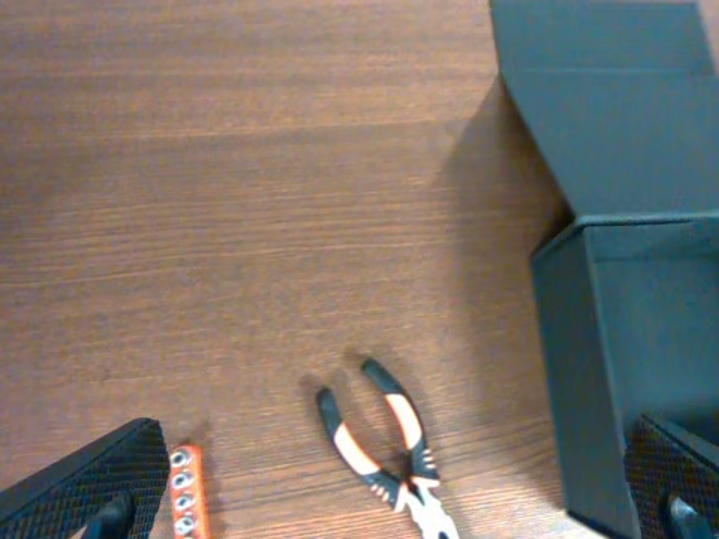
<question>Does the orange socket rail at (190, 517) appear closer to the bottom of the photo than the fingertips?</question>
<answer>yes</answer>
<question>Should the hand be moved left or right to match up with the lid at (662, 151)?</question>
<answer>right</answer>
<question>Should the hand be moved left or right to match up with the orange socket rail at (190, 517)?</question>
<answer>left</answer>
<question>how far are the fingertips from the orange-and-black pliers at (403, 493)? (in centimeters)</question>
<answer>23.8</answer>
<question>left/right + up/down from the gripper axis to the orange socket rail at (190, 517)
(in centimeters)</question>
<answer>left: 12.7, down: 19.4</answer>
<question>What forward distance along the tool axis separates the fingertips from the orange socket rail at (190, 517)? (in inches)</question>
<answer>5.0</answer>
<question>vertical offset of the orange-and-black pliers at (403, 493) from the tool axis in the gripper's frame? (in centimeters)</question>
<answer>down: 19.0</answer>
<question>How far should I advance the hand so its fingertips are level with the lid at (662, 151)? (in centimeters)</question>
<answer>27.6</answer>
